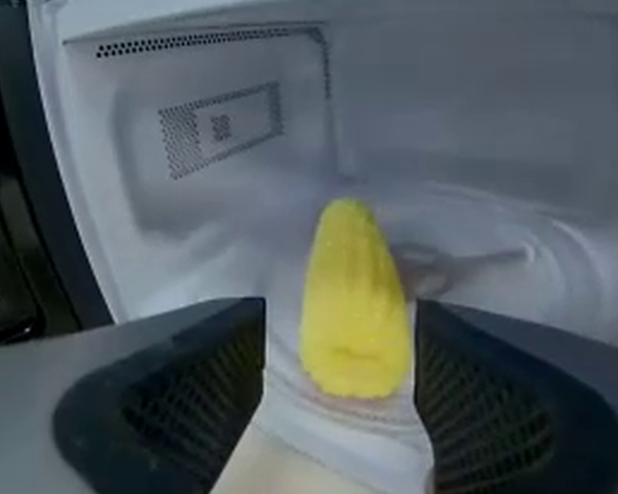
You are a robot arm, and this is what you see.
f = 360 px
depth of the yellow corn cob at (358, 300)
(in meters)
About 0.164 m.
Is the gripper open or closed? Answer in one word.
Open
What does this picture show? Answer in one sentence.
It shows a gripper with a yellow corn cob between its fingers inside what looks like a white microwave.
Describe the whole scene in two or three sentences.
A gripper with two dark, textured fingers is reaching into what looks like the white interior of a microwave. A yellow object shaped like a corn cob is between the fingers. Perforated vent panels are visible on the inside wall, and there is a round plate or turntable at the bottom.
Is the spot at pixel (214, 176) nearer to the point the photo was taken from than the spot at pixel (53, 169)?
No.
